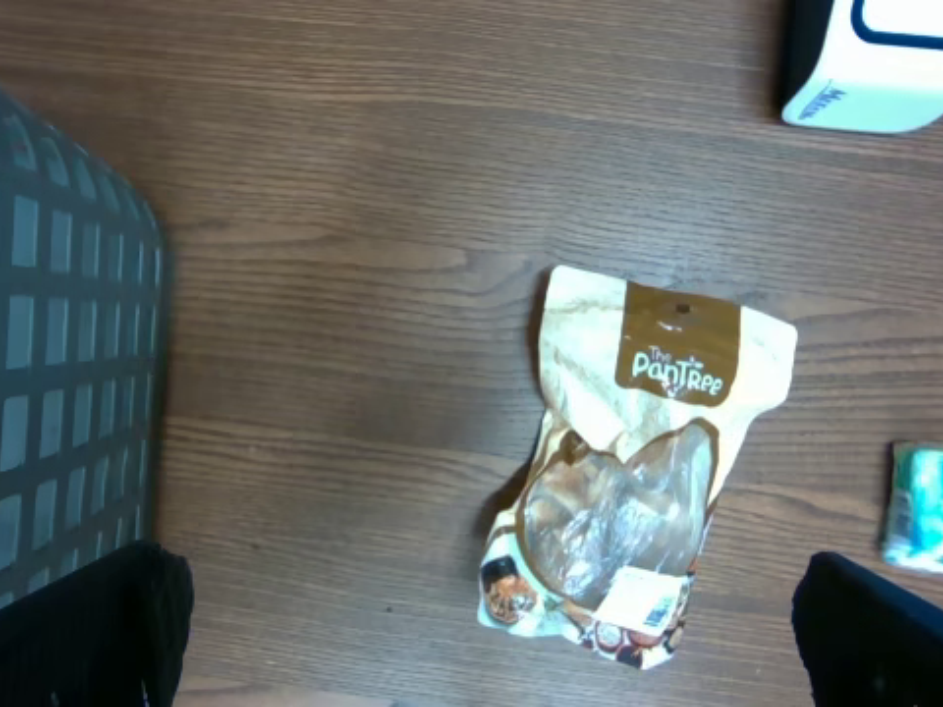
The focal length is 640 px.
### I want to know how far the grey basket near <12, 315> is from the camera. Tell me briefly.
About 22.7 centimeters from the camera.

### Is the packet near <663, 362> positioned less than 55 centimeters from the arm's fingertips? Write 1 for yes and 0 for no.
1

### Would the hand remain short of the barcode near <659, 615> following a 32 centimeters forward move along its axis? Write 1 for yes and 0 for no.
0

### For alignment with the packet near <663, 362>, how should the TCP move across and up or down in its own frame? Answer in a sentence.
The gripper should go 9.8 centimeters to the right and 8.7 centimeters down.

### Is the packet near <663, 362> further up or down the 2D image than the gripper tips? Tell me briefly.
In the 2D image, the packet near <663, 362> appears further up.

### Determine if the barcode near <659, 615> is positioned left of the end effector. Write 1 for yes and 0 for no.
0

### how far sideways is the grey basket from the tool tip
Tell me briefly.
Estimate: 16.9 centimeters to the left.

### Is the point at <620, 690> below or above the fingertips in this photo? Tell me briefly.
In the photo, the point at <620, 690> is below the fingertips.

